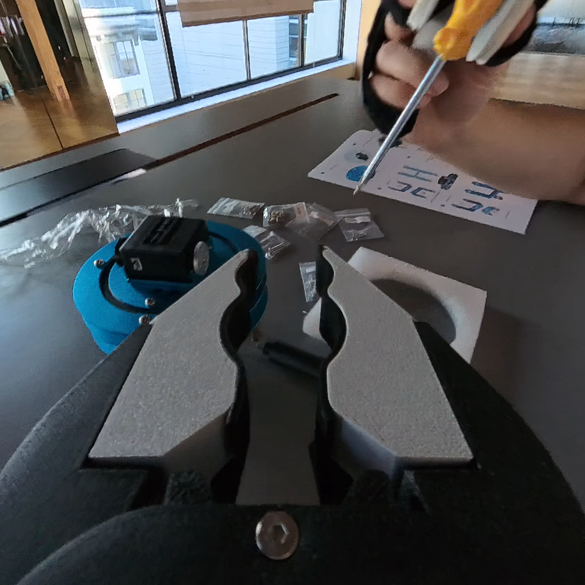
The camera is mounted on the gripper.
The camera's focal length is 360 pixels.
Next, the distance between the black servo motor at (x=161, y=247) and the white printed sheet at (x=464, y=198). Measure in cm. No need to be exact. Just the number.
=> 40
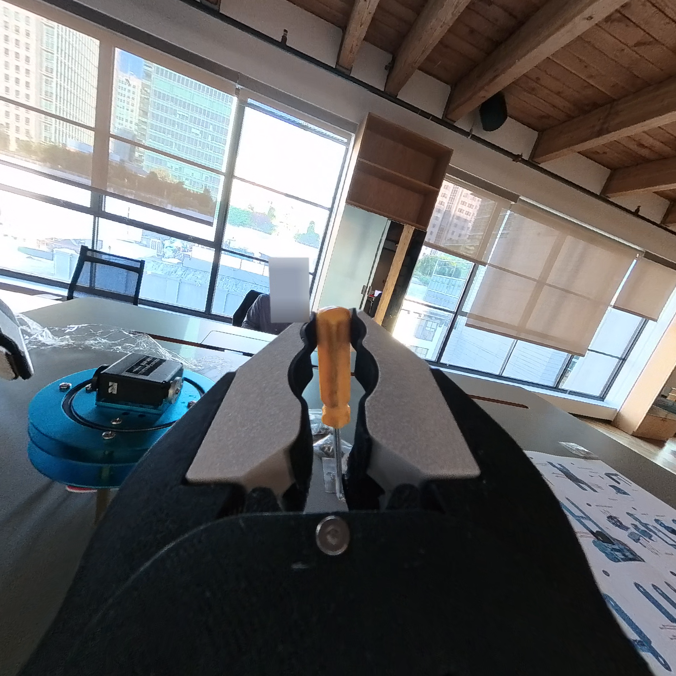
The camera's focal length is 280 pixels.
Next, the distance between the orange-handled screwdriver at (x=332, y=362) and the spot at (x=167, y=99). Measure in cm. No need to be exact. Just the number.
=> 396
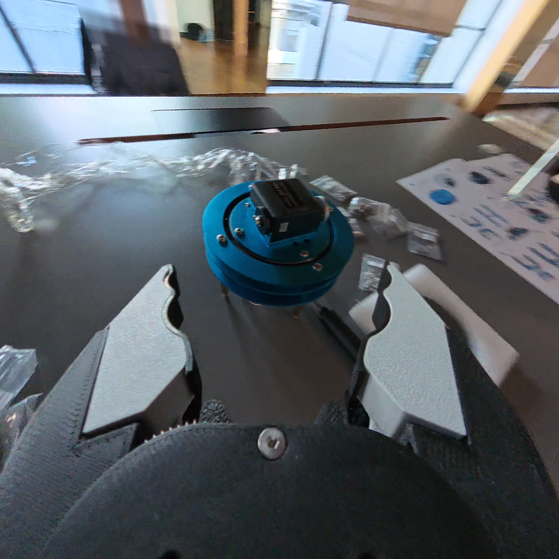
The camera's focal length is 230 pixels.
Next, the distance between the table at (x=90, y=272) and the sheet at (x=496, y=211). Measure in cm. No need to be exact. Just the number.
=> 57
